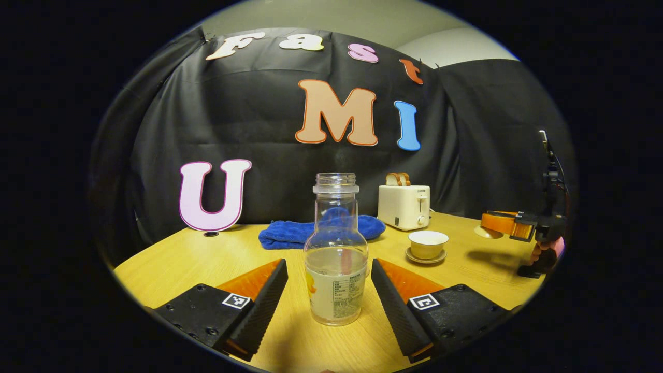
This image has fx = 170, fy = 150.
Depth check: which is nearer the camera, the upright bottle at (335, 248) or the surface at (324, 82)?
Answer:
The upright bottle at (335, 248).
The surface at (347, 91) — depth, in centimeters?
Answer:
60.9 cm.
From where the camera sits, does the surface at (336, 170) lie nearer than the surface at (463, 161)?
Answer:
Yes.
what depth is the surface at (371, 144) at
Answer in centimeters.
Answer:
63.2 cm.
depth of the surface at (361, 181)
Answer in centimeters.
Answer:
63.9 cm.
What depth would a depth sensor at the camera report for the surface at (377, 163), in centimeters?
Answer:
64.8 cm.
